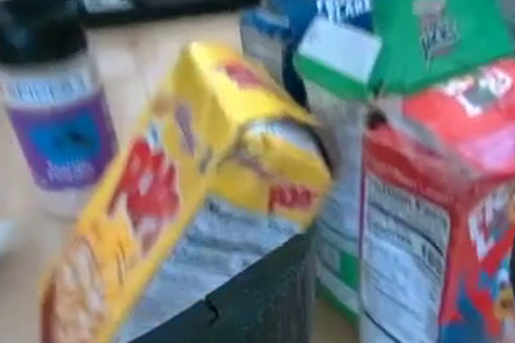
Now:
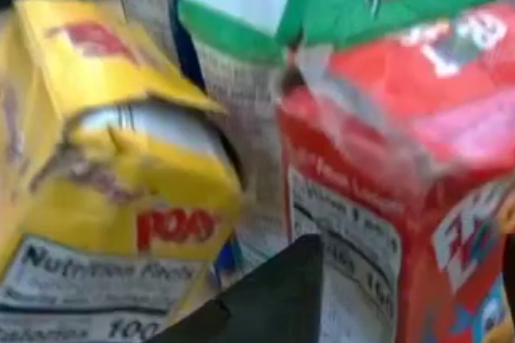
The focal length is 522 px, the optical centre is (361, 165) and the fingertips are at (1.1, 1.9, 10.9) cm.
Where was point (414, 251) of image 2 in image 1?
[458, 227]
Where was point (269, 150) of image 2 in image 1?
[352, 157]
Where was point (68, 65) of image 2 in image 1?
[231, 92]
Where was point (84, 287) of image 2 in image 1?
[233, 232]
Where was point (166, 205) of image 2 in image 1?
[287, 184]
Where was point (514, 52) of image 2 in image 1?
out of view
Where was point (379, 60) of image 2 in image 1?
[432, 103]
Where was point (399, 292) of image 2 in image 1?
[447, 255]
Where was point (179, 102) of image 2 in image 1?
[299, 120]
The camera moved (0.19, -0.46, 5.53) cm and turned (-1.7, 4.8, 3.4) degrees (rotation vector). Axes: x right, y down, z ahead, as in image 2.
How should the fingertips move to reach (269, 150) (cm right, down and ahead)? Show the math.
Match in image 1: (352, 157)
Lens distortion: small
Without the rotation = (352, 157) rotated by (1.7, -4.8, -3.4) degrees = (307, 143)
Disparity in x = 307 - 269 = 38 px
Pixels from centre = 307 - 361 = -54 px
Depth = (focal length × move right - pixels from centre × move ahead) / disparity = (522 × 0.19 - (-54) × 5.53) / 38 = (99.18 - (-298.62)) / 38 = 397.8 / 38 = 10.5 cm
Right of the camera = (x - centre x) × depth / focal length = (269 - 361) × 10.5 / 522 = -1.9 cm
Down from the camera = (y - centre y) × depth / focal length = (150 - 165) × 10.5 / 522 = -0.3 cm
From the fingertips = (right, down, depth) - fingertips = (-1.9, -0.3, 10.5) - (1.1, 1.9, 10.9) = (-3.0, -2.2, -0.4) cm
Between the fingers? no
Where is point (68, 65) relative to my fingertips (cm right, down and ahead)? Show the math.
Match in image 1: (231, 92)
Lens distortion: small
Without the rotation = (231, 92) rotated by (1.7, -4.8, -3.4) degrees = (178, 83)
Disparity in x = 178 - 68 = 110 px
Pixels from centre = 178 - 361 = -183 px
Depth = (focal length × move right - pixels from centre × move ahead) / disparity = (522 × 0.19 - (-183) × 5.53) / 110 = (99.18 - (-1011.99)) / 110 = 1111.17 / 110 = 10.1 cm
Right of the camera = (x - centre x) × depth / focal length = (68 - 361) × 10.1 / 522 = -5.7 cm
Down from the camera = (y - centre y) × depth / focal length = (65 - 165) × 10.1 / 522 = -1.9 cm
From the fingertips = (right, down, depth) - fingertips = (-5.7, -1.9, 10.1) - (1.1, 1.9, 10.9) = (-6.8, -3.8, -0.8) cm
Between the fingers? no
